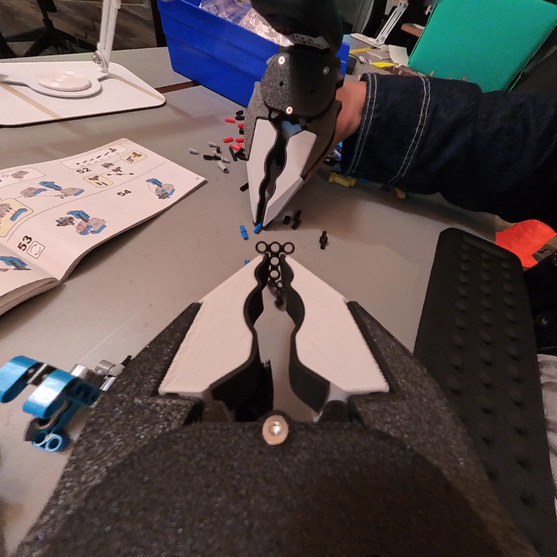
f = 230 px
What's the camera's distance to the spot at (122, 400)? Report lengths in cm. Just the number.
6.1
28 cm — is the spot at (163, 83) closer than that to the camera?
No.
Nearer to camera: the spot at (501, 188), or the spot at (187, 39)?
spot at (501, 188)
Measure the straight-line distance from the spot at (323, 152) to the spot at (163, 83). Report lengths in cm. Just the number.
38.5
what is distance of the spot at (323, 152) to the camera
Report lengths in cm. Just the number.
22.6
